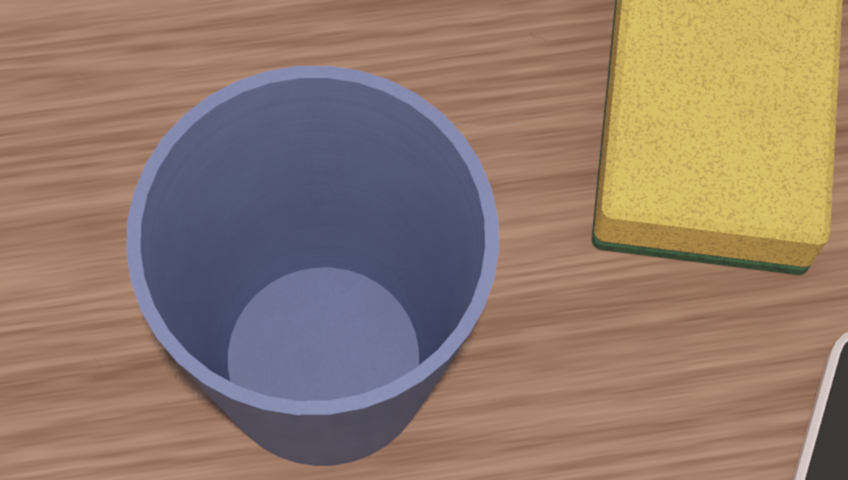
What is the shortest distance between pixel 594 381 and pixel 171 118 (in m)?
0.137

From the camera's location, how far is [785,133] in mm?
491

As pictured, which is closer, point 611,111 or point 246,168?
point 246,168

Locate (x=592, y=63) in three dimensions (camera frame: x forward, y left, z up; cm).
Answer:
(52.6, -4.7, 5.0)

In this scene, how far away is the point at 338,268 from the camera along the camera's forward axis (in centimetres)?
49.9

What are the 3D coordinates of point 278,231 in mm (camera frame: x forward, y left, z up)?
(475, 37, 2)

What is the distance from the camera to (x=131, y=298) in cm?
49.9

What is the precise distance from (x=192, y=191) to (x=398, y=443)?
0.322 ft

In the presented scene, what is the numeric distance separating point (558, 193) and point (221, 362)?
4.11 inches

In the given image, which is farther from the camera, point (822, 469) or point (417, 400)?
point (822, 469)

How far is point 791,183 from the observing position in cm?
48.6

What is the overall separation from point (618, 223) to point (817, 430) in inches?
2.92

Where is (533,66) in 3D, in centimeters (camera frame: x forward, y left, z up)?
(52.6, -3.1, 4.9)

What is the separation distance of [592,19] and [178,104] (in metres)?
0.119

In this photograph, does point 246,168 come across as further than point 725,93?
No

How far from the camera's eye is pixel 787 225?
18.96 inches

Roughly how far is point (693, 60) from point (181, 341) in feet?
0.547

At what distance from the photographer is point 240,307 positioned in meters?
0.491

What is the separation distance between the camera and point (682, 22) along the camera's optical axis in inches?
19.72

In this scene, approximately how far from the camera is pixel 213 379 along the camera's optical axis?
39.1 cm

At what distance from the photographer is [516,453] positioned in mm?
487
